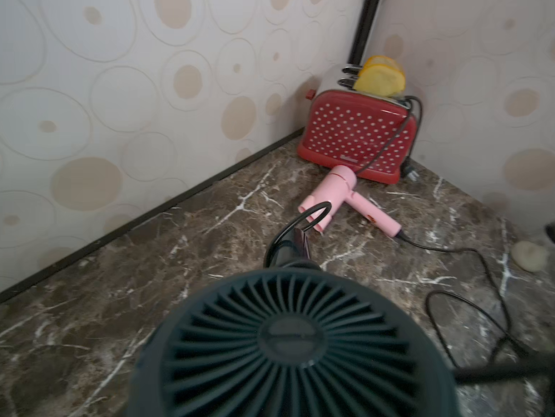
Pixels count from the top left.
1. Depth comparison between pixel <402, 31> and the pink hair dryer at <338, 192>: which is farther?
Pixel <402, 31> is further away.
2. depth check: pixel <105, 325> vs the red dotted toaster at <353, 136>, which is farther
Probably the red dotted toaster at <353, 136>.
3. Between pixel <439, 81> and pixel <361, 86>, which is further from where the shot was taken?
Pixel <439, 81> is the more distant one.
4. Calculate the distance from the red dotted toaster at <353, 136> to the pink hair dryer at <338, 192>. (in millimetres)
Somewhere around 136 mm.
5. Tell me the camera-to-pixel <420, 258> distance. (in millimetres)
Somewhere near 513 mm.
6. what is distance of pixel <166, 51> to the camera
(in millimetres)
About 404 mm.
